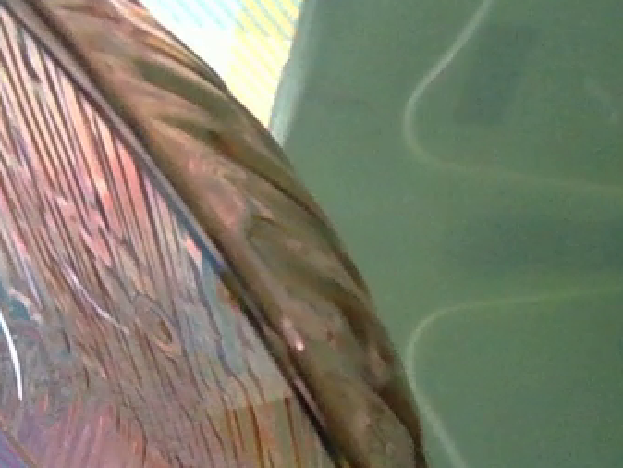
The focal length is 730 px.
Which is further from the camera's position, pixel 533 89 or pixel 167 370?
pixel 533 89

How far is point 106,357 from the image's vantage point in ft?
0.519

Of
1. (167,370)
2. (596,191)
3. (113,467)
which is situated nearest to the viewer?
(167,370)

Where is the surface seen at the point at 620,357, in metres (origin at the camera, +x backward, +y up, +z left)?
(-0.256, -0.046, -0.115)

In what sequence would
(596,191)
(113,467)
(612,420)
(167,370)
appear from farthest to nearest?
1. (596,191)
2. (612,420)
3. (113,467)
4. (167,370)

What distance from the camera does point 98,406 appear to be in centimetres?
16.8

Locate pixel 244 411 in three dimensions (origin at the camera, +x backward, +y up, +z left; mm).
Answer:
(-139, -34, 12)

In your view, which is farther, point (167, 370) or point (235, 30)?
point (235, 30)

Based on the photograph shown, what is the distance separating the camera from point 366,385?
0.225ft

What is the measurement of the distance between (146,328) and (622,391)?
178 millimetres

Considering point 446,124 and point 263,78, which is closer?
point 446,124

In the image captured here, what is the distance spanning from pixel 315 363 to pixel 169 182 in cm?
2.1

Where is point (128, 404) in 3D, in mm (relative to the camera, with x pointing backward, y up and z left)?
(-162, -37, 39)

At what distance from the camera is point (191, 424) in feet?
0.498

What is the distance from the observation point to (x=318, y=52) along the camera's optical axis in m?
0.222

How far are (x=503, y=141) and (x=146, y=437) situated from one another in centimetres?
15.7

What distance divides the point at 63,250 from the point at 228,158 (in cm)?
8.3

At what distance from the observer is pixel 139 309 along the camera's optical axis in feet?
0.470

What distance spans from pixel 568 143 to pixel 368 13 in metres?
0.093

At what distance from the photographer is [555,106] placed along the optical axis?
245mm

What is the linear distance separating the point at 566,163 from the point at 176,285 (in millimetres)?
181

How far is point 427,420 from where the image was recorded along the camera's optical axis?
0.733 ft

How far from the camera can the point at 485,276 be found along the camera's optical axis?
0.878ft
